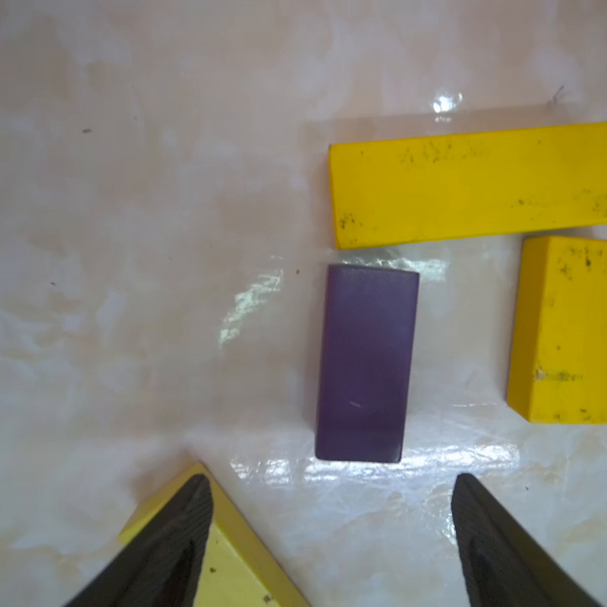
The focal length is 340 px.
TCP correction for the short yellow block near column 569, row 327:
right by 7.7 cm and up by 2.9 cm
approach-axis distance from the fingertips to the purple block near column 362, row 362:
2.6 cm
the pale yellow block near column 233, row 567 lateral side vs the fingertips:
left
the short yellow block near column 569, row 327 depth (from camera):
11.2 cm
the long yellow block near column 473, row 183 left/right of gripper:
right
TCP approach distance the long yellow block near column 473, row 183:
4.6 cm
